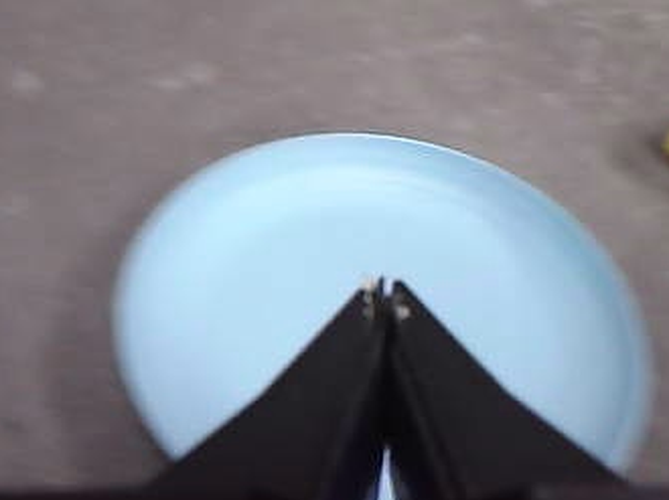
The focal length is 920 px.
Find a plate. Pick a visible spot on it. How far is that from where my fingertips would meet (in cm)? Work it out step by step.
Where the fingertips would meet: at (383, 312), depth ≈ 13.3 cm
Plate: at (236, 272), depth ≈ 38.7 cm
Forward = object depth − fingertip depth = 38.7 − 13.3 = 25.4 cm
Right of the fingertips ≈ -6.2 cm
Down from the fingertips ≈ 3.4 cm
Straight-line distance = √(forward² + right² + down²) = √(25.4² + (-6.2)² + 3.4²) = 26.4 cm
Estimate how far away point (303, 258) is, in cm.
39.8
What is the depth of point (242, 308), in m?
0.373
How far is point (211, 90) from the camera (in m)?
0.488
